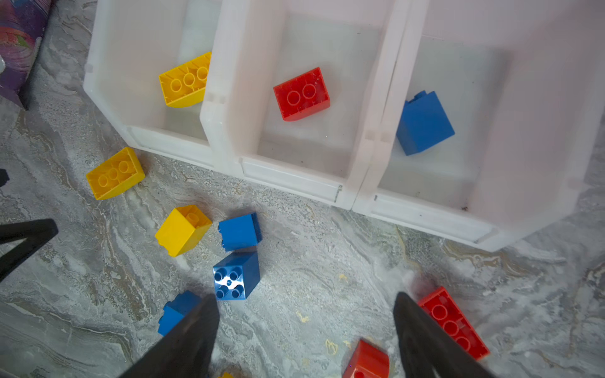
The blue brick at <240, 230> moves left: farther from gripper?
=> Yes.
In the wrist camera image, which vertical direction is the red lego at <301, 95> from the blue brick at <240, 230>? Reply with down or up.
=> up
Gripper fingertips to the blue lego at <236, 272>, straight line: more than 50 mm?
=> Yes.
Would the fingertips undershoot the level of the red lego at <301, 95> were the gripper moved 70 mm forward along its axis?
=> Yes.
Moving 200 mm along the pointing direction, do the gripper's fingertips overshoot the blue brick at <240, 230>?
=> Yes.
